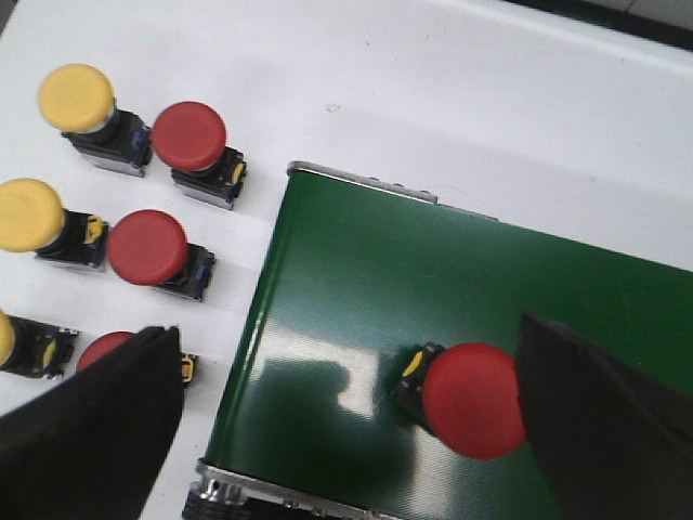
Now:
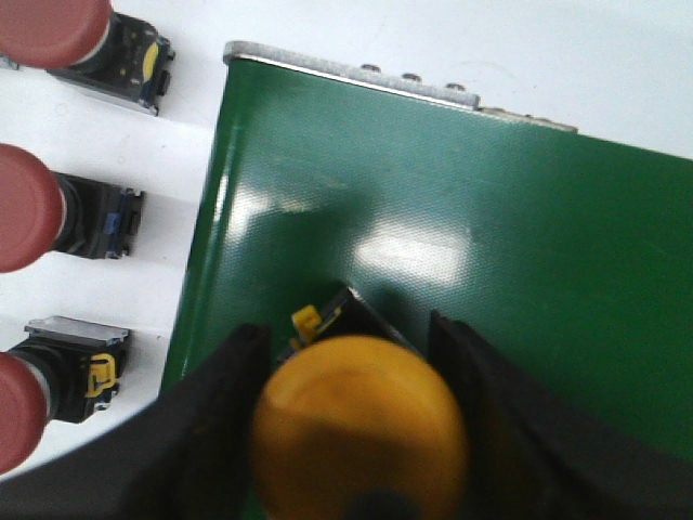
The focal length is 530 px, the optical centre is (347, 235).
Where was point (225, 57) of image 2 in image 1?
[288, 170]
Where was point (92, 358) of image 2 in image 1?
[181, 359]
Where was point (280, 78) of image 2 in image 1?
[321, 182]
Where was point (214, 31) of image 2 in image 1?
[273, 160]
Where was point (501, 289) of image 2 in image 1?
[453, 315]
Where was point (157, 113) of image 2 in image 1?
[232, 208]
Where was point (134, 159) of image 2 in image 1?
[213, 238]
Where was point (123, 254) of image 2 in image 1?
[199, 299]
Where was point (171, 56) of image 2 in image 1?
[245, 174]
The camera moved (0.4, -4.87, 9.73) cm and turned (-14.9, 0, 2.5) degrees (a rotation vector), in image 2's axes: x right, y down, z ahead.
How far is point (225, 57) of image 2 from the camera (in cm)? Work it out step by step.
In image 1: (288, 170)
Lens distortion: small
Corrected for the turn = (288, 170) rotated by (14.9, 0, -2.5) degrees = (278, 25)
Shift in x = 278 − 225 = 53 px
Pixels from centre = 278 − 347 = -69 px
Depth = (focal length × move right − pixels from centre × move ahead) / shift = (530 × 0.4 − (-69) × 9.73) / 53 = (212 − (-671.37)) / 53 = 883.37 / 53 = 16.7 cm
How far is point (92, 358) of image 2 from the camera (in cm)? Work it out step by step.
In image 1: (181, 359)
Lens distortion: small
Corrected for the turn = (181, 359) rotated by (14.9, 0, -2.5) degrees = (188, 226)
Shift in y = 226 − 358 = -132 px
Pixels from centre = 226 − 235 = -9 px
Depth = (focal length × move down − pixels from centre × move ahead) / shift = (530 × (-4.87) − (-9) × 9.73) / (-132) = (-2581.1 − (-87.57)) / (-132) = -2493.53 / (-132) = 18.9 cm
